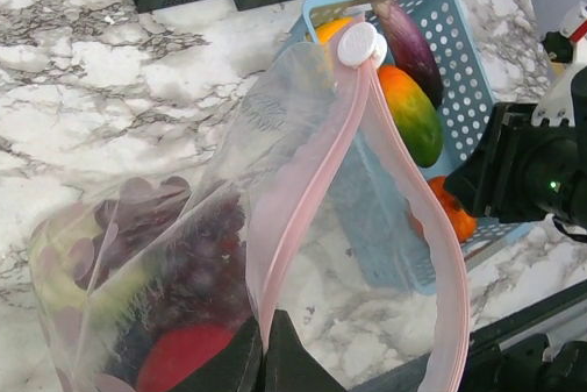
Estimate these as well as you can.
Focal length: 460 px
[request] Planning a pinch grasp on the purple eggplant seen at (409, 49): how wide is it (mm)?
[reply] approximately 40 millimeters
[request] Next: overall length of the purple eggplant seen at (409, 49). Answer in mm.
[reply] approximately 127 millimeters
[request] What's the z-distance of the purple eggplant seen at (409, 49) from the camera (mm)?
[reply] approximately 489 millimeters
